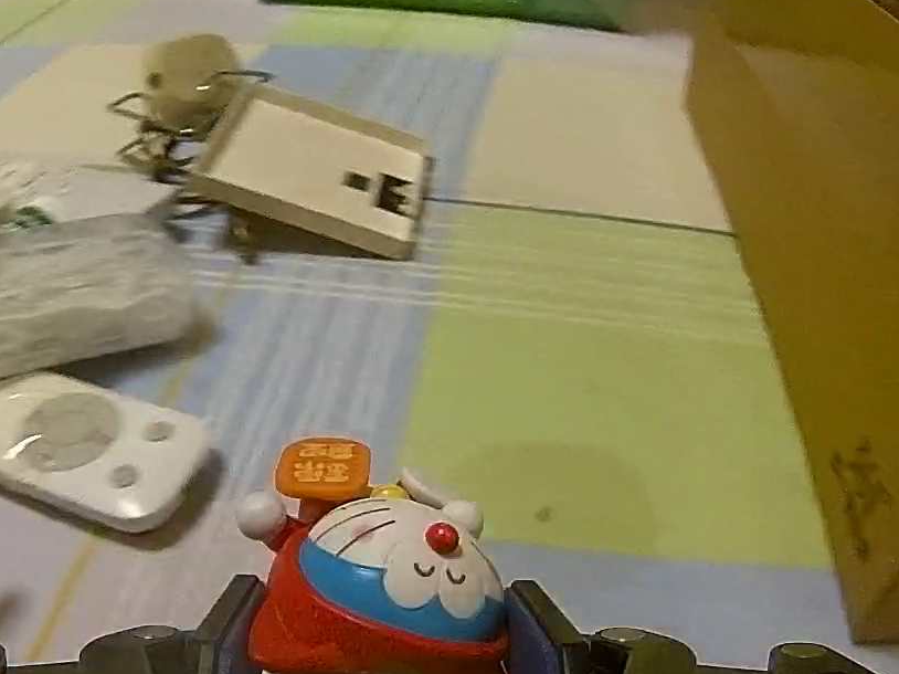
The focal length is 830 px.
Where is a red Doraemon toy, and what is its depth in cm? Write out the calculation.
Position in the image: (378, 620)
Edges: (267, 594), (497, 575)
Size in pixels = √((497 − 267)² + (594 − 575)²) = 231 px
Real size ≈ 3.6 cm
Depth = focal length × real size ÷ size in pixels = 830 × 3.6 ÷ 231 = 12.9 cm
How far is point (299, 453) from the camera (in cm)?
15.4
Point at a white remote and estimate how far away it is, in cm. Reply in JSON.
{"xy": [102, 455], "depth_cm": 21.5}
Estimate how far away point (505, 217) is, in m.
0.332
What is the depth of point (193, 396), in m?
0.256
